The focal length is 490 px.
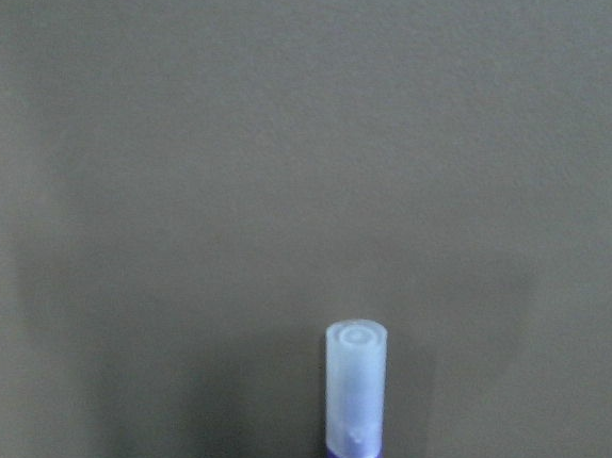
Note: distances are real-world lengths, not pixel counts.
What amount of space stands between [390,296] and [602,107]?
0.218 ft

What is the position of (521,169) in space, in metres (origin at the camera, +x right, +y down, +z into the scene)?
(0.051, -0.014, 0.117)

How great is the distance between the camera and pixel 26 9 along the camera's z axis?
4.25 inches

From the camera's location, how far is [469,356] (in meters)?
0.134

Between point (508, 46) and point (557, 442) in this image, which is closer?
point (508, 46)

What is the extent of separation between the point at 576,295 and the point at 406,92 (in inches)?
2.73

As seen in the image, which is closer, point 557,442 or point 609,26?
point 609,26

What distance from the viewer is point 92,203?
0.122m

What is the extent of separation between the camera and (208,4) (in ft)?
0.350

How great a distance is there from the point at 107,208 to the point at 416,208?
76 millimetres

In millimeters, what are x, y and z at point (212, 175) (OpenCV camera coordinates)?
(-22, -13, 119)

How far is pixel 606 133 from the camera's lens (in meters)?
0.114

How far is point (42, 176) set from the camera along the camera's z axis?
0.120m

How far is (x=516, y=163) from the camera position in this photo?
11.6 cm

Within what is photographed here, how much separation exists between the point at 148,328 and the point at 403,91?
0.090 m

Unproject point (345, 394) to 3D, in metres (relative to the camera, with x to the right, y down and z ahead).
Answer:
(0.010, 0.041, 0.121)

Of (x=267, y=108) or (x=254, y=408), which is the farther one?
(x=254, y=408)

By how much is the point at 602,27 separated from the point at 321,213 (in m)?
0.074

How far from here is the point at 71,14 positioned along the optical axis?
0.355ft

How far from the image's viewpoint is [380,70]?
0.110 metres

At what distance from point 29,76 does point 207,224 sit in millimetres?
52
